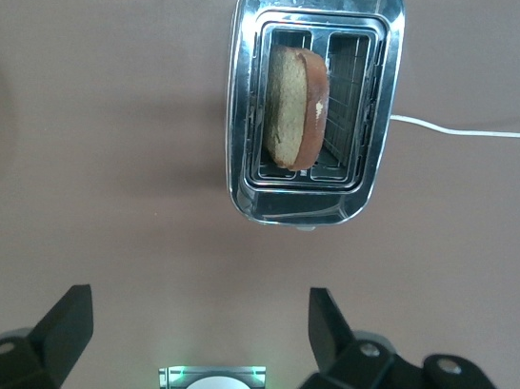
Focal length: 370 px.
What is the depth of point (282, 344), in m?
0.659
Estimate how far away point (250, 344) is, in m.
0.658
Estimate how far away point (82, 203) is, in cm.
56.5
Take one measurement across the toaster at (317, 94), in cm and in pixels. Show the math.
True size: about 15.4 cm
Endpoints: (229, 84), (391, 103)
Size in pixels = sqrt((391 - 229)^2 + (103 - 84)^2) = 163 px
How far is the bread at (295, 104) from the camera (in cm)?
30.9
